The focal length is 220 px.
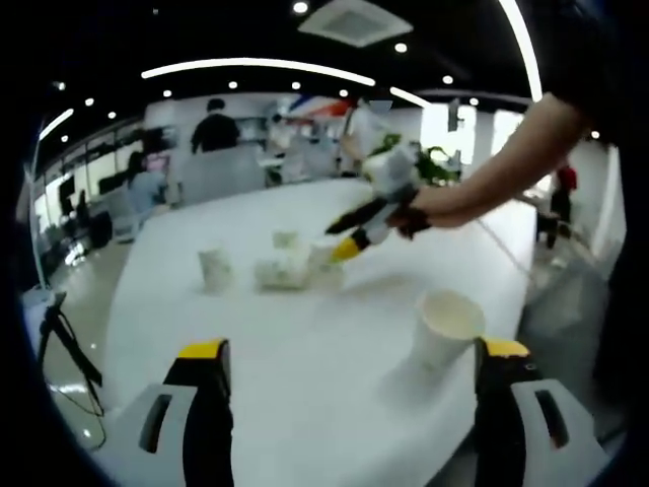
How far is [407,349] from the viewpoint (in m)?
0.259

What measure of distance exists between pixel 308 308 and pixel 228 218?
552mm

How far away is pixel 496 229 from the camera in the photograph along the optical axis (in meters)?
0.701

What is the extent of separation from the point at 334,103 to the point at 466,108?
3.384 metres

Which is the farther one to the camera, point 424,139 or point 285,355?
point 424,139

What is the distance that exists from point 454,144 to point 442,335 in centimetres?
551.6

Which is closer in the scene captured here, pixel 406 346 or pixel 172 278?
pixel 406 346

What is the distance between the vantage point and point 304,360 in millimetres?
240

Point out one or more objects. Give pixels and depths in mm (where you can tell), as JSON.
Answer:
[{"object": "lone cup", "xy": [215, 269], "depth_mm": 315}, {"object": "white table", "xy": [304, 387], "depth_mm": 206}, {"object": "tripod", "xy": [64, 338]}]

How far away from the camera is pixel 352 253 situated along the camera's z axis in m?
0.319

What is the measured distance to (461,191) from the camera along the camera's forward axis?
0.278 metres

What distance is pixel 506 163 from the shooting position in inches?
9.11

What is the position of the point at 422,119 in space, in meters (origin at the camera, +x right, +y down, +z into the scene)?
(1.947, -3.400, 4.653)

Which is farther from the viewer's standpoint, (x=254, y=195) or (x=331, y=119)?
(x=331, y=119)

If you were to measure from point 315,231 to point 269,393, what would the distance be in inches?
17.79

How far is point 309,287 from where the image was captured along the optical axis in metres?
0.369

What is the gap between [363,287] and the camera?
38.0 cm

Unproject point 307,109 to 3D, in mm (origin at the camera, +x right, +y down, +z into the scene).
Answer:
(-980, -3459, 4442)
